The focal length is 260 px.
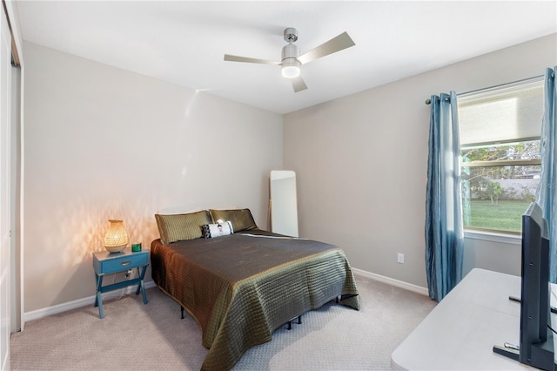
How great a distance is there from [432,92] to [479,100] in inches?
18.0

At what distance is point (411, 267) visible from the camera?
120 inches

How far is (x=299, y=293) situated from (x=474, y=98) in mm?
2637

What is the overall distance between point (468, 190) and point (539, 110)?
0.90 metres

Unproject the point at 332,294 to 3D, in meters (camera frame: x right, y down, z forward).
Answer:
(0.51, 1.04, 2.45)

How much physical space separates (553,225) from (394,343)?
158 centimetres

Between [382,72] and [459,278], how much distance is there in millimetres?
2345

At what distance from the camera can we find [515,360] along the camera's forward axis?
82cm

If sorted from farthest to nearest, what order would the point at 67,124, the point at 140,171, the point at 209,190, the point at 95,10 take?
the point at 209,190 > the point at 140,171 > the point at 67,124 > the point at 95,10

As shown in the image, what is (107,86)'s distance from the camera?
280 centimetres

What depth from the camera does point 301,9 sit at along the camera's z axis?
1903 millimetres

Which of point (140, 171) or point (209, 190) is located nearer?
point (140, 171)

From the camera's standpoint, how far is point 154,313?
2.52 m

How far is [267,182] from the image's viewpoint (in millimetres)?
4445

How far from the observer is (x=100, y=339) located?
2084 mm

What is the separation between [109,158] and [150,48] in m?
1.25

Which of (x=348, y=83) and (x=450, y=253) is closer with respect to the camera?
(x=450, y=253)

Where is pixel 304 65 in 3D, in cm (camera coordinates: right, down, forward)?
(28, -130, 279)

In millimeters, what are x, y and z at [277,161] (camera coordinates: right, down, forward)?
(-23, -430, 4605)

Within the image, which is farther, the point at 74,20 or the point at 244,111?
the point at 244,111

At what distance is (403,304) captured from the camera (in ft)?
8.86

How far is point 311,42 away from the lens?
2.32 metres

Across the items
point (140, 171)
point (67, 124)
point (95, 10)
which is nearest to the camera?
point (95, 10)
